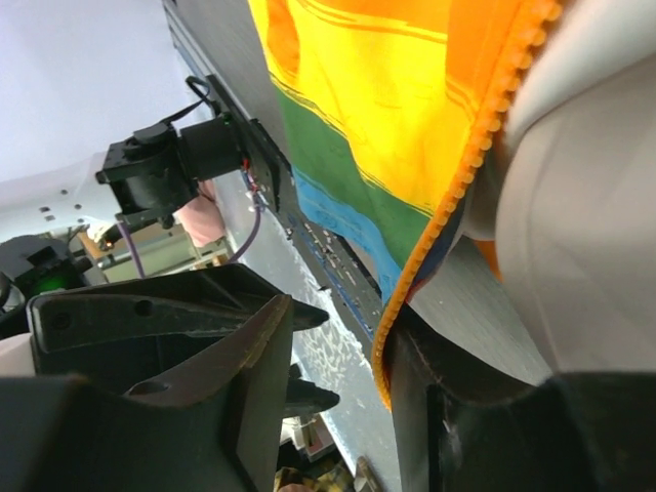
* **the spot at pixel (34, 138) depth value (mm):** 712
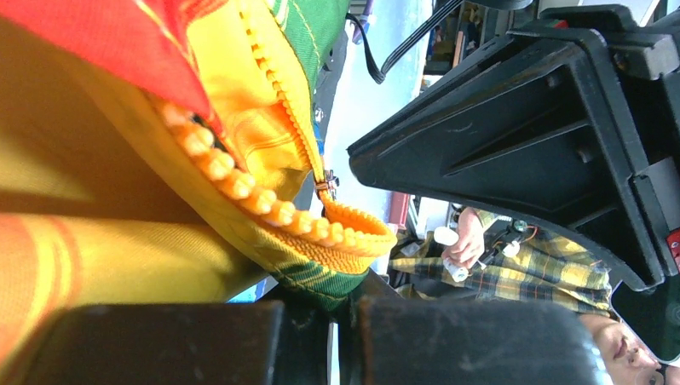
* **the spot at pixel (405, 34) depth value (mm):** 526
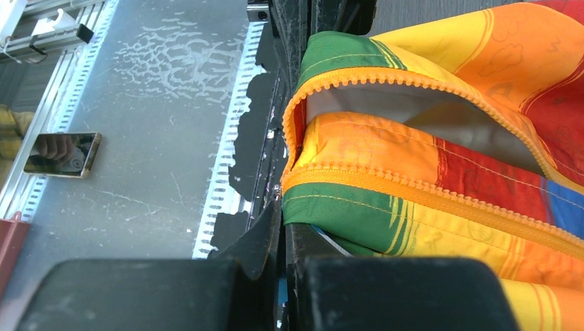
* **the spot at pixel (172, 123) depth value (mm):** 456
